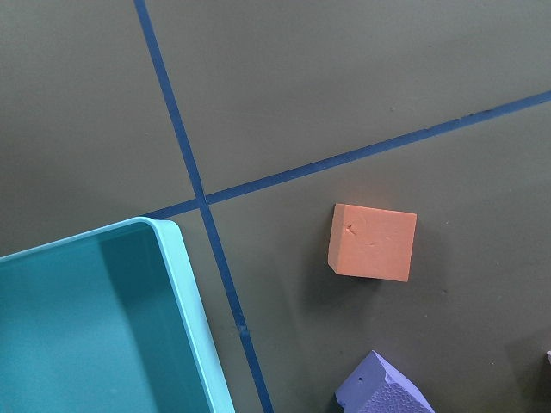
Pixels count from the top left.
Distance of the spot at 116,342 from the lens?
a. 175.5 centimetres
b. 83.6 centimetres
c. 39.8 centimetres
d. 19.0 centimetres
c.

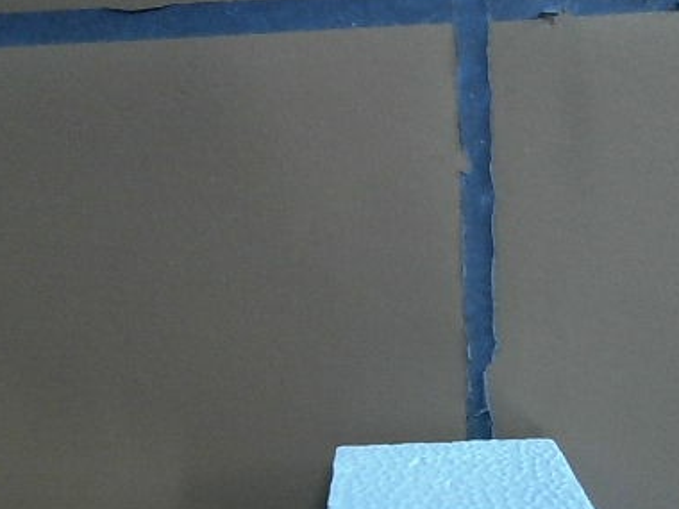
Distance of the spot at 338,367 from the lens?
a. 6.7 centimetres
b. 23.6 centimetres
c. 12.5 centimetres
b.

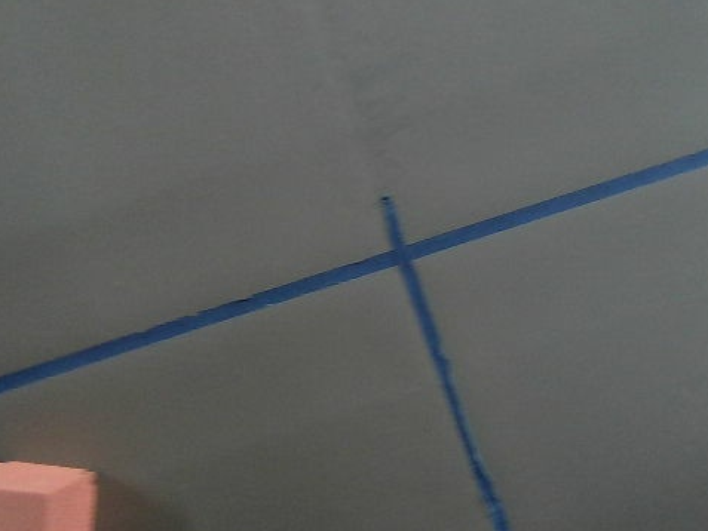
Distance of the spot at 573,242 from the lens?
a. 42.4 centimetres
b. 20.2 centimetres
a.

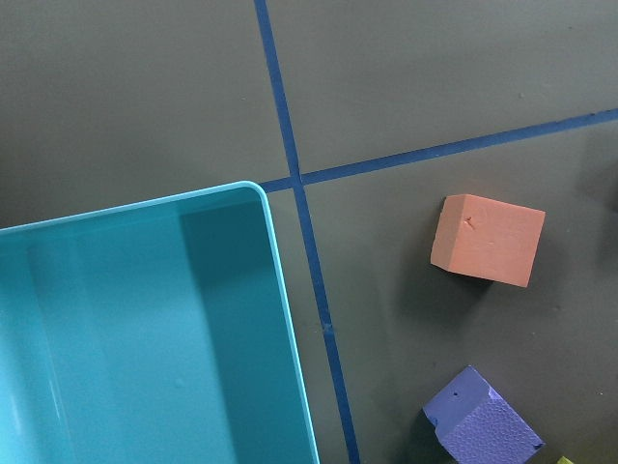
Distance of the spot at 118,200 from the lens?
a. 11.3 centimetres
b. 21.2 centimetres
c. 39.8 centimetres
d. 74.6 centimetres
c.

